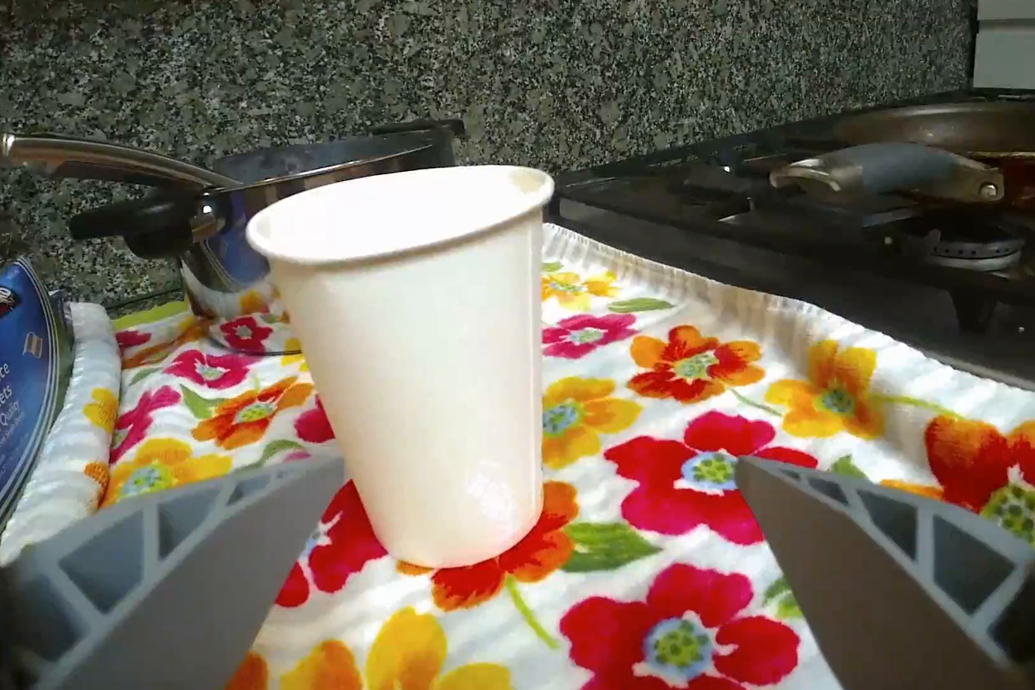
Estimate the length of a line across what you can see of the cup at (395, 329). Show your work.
Actual size: about 11.9 cm
Edges: (387, 549), (401, 172)
Size in the image = sqrt((401 - 387)^2 + (549 - 172)^2) = 377 px
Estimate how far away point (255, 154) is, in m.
0.36
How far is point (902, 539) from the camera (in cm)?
7.7
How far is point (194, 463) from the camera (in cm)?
25.1
